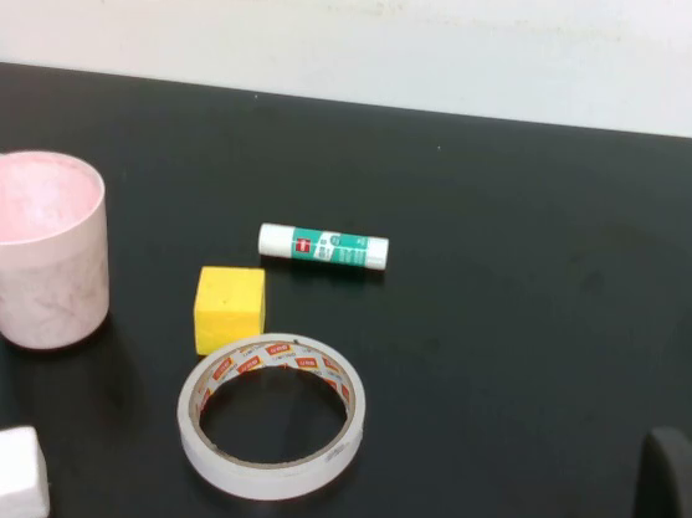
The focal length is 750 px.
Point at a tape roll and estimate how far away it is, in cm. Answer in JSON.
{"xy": [241, 477], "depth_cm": 36.7}
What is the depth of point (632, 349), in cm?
48.6
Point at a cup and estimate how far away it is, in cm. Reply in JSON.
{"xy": [72, 252], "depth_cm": 39.7}
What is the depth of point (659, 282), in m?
0.54
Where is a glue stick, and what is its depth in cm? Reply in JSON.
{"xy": [280, 241], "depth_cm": 51.0}
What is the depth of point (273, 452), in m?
0.40
